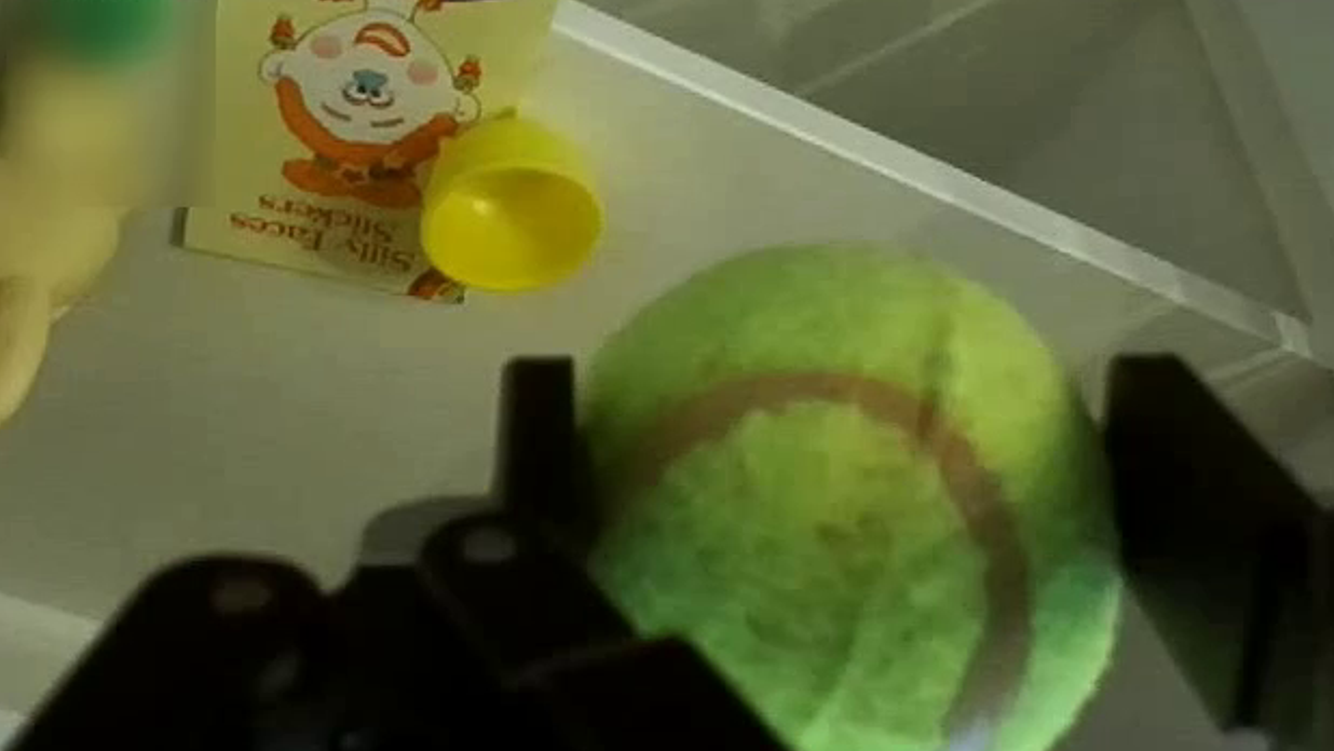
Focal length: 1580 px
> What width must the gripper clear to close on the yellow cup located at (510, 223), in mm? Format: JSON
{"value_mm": 55}
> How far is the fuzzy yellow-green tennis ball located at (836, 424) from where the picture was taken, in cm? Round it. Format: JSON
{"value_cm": 15}
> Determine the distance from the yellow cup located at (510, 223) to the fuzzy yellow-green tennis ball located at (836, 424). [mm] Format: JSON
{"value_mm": 362}
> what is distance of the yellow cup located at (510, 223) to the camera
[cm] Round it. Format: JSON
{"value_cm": 51}
